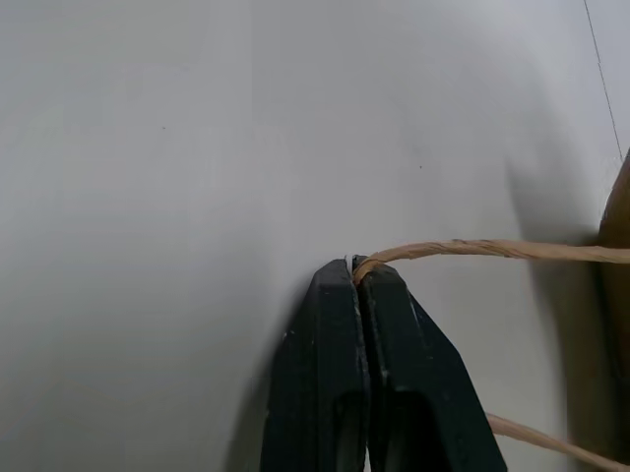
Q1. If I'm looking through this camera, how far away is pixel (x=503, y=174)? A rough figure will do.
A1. Pixel (x=503, y=174) sits about 6 inches away.

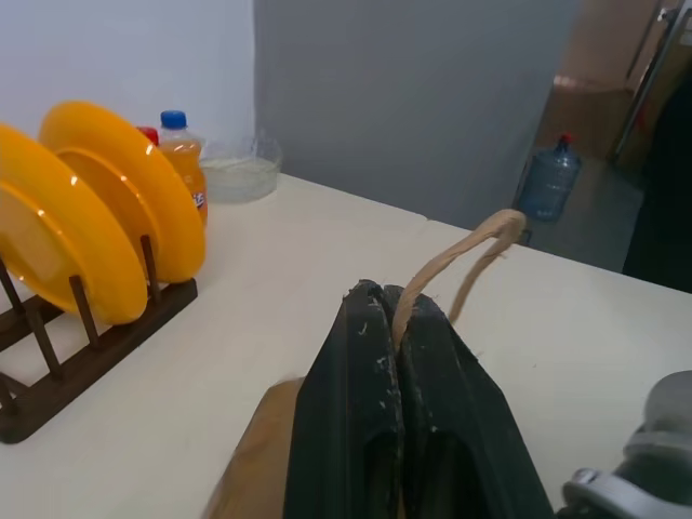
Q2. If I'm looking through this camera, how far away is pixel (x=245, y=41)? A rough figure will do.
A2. Pixel (x=245, y=41) sits about 29 inches away.

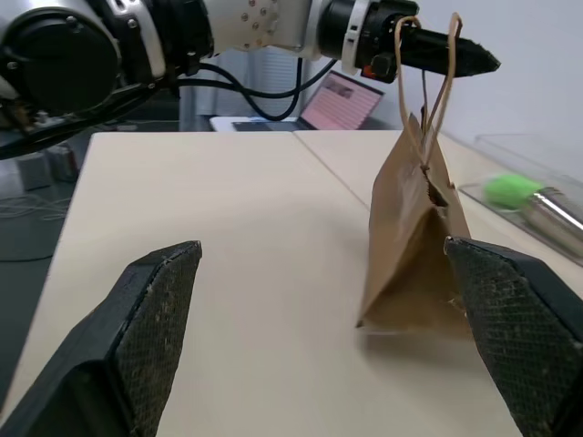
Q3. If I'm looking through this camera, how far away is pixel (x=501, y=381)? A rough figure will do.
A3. Pixel (x=501, y=381) sits about 3 inches away.

